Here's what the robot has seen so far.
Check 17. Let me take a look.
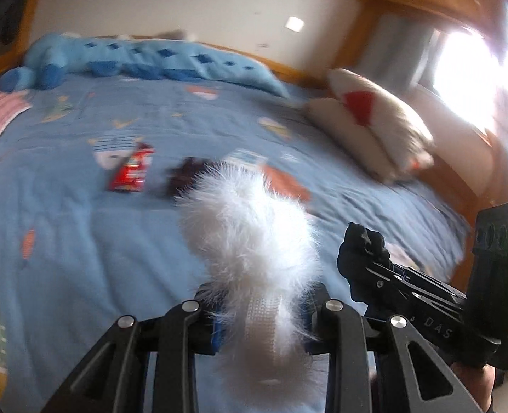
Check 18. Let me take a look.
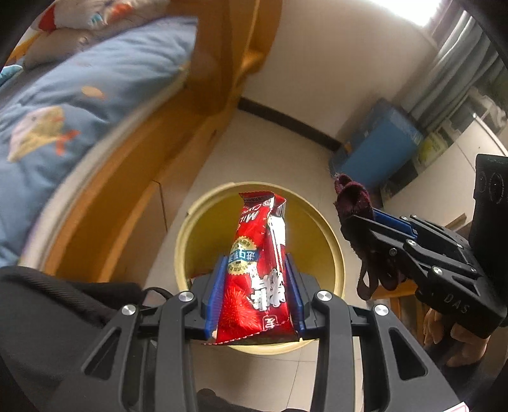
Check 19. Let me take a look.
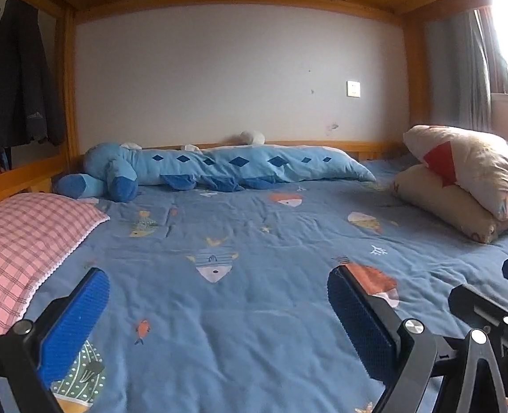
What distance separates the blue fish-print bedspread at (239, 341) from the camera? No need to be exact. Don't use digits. Thirty-eight centimetres.
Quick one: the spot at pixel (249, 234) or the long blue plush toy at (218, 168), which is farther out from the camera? The long blue plush toy at (218, 168).
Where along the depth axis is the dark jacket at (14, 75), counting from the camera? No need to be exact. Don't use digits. Sixty-seven centimetres.
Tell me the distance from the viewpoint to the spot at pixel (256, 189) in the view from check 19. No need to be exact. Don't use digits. One hundred nineteen centimetres.
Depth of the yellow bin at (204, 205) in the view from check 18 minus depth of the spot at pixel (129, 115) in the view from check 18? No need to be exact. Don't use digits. Nine centimetres.
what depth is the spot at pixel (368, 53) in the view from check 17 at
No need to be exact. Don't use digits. One hundred five centimetres.
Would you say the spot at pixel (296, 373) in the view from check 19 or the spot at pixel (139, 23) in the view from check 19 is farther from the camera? The spot at pixel (139, 23) in the view from check 19.
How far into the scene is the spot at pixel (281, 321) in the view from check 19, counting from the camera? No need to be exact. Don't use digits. Forty-two centimetres.
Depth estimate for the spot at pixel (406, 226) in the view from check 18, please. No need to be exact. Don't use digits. Eleven centimetres.
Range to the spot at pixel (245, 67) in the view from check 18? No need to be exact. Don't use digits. Thirty-seven centimetres.
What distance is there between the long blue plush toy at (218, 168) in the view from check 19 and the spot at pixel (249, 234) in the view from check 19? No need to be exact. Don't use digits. Fifty-one centimetres.
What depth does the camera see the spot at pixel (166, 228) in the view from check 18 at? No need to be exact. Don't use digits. Forty-nine centimetres.
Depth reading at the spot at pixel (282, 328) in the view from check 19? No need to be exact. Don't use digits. Forty centimetres.
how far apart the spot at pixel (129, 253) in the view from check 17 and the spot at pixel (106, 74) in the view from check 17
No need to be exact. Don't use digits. Eighty-eight centimetres.
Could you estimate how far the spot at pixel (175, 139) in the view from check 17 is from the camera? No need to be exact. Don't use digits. Forty-four centimetres.
